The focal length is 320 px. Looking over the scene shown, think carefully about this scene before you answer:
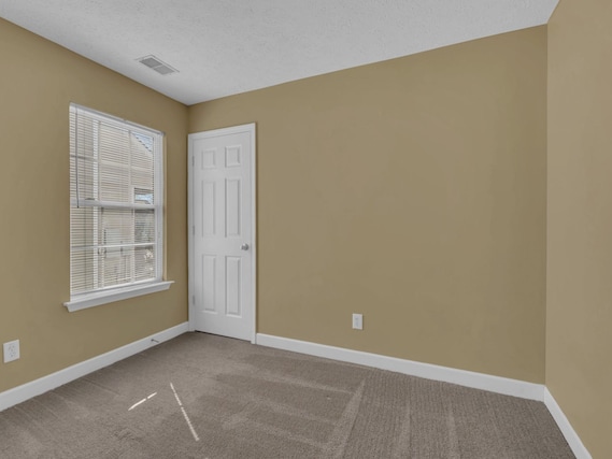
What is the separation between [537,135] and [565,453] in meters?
1.92

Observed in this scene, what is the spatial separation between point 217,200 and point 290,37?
176cm

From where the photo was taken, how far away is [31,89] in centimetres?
215

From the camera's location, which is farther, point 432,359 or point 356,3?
point 432,359

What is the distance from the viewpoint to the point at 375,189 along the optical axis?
2.74 meters

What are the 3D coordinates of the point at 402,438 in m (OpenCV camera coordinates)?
(0.55, 1.20, 1.86)

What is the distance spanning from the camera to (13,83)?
2052mm

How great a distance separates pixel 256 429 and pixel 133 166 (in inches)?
98.8

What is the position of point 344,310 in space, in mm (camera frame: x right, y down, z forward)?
(338, 720, 2853)

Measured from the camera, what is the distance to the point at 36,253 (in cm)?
218

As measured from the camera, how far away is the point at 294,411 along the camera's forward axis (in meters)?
2.09

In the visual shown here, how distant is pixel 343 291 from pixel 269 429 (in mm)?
1284

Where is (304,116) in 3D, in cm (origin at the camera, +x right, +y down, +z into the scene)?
(-2, -106, 299)

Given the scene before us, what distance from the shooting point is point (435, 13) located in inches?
82.0

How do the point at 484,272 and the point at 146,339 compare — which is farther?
the point at 146,339

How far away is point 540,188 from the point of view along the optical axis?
2267mm

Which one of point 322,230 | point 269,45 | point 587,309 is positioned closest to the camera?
point 587,309

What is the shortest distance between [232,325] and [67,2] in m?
2.91

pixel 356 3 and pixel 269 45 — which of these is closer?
pixel 356 3

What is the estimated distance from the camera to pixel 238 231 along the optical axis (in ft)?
10.9

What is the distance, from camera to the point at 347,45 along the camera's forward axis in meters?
2.43

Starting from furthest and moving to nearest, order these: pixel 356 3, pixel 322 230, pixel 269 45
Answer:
1. pixel 322 230
2. pixel 269 45
3. pixel 356 3

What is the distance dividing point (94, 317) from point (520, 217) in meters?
3.38
